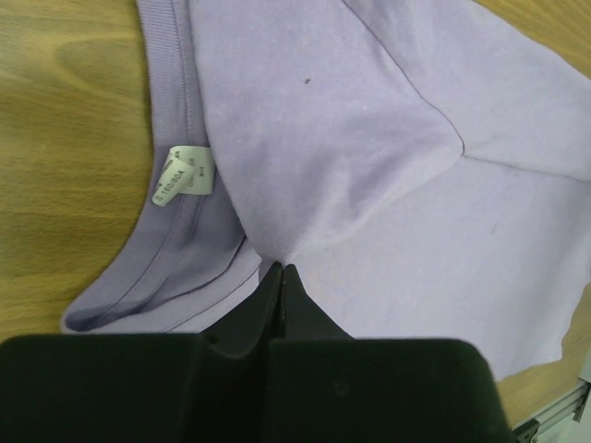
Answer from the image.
**What distance separates the point at (551, 114) from the point at (465, 17), in mm?**
177 millimetres

**For the point at (50, 399) and the white label at (184, 175), which is farther from the camera?**
the white label at (184, 175)

**How far is the point at (177, 203) to the white label at (184, 175), in mm?**
17 millimetres

**The point at (524, 318) is how far from the camera, in mm?**
475 millimetres

